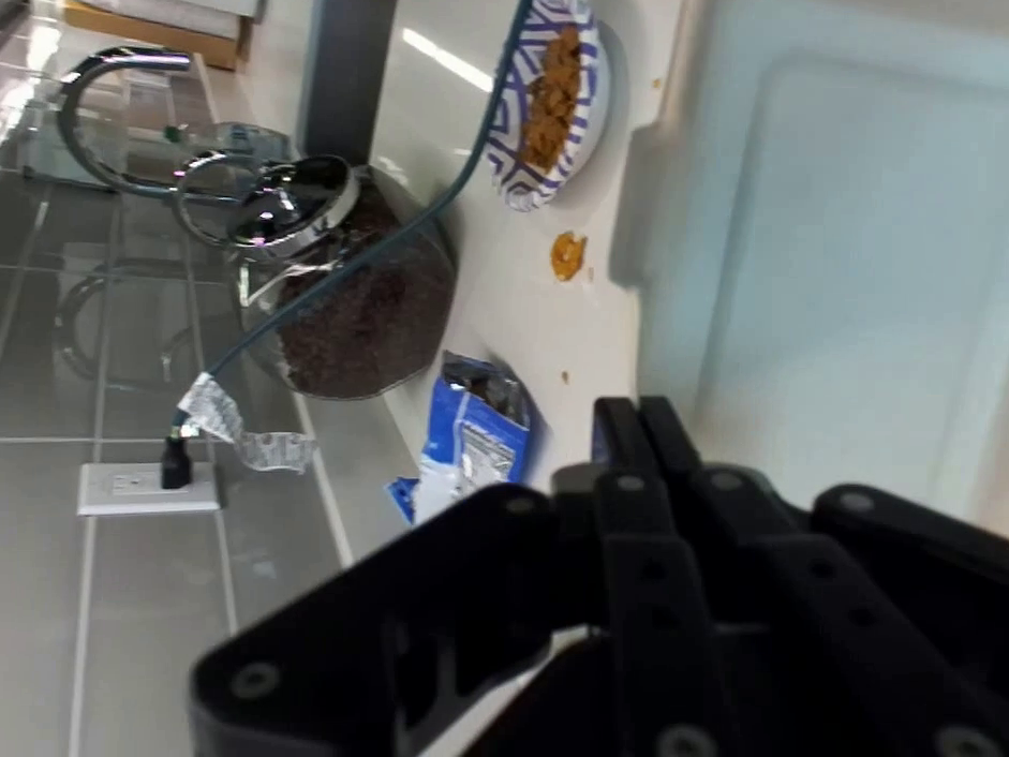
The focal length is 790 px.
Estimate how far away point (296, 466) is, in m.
0.746
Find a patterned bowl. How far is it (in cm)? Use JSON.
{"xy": [525, 184], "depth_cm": 58.1}
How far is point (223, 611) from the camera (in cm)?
62.4
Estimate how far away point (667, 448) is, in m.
0.141
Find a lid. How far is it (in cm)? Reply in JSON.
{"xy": [301, 201], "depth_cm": 71.9}
